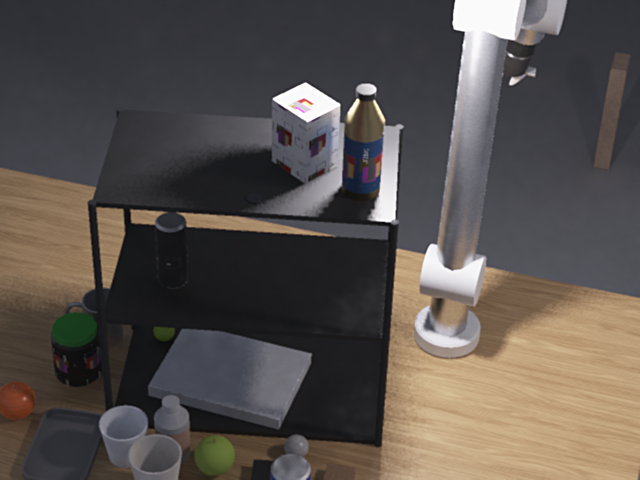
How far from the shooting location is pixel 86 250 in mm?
3119

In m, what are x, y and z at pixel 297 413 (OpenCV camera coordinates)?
(-0.041, 0.315, 2.763)

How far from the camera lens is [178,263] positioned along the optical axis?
2603 millimetres

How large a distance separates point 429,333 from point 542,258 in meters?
1.30

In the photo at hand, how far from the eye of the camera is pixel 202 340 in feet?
9.41

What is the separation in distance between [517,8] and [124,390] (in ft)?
3.25

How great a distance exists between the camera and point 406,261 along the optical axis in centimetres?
311.9

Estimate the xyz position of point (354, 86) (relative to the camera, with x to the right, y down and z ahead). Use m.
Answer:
(0.108, -0.481, 4.764)

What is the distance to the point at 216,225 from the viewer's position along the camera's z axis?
319.3 cm

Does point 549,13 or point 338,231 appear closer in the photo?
point 549,13

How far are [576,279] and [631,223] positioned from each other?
309mm

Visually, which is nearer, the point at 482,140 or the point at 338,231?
the point at 482,140

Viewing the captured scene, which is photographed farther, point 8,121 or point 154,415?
point 8,121

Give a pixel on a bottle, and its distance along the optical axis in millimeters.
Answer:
(174, 424), 2615 millimeters

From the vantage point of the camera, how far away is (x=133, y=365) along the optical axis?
2848 millimetres

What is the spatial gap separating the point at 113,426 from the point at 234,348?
297 mm

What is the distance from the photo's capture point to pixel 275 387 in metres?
2.78

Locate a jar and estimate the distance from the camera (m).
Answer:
[76,349], 2.749 m

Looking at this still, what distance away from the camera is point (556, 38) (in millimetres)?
5017
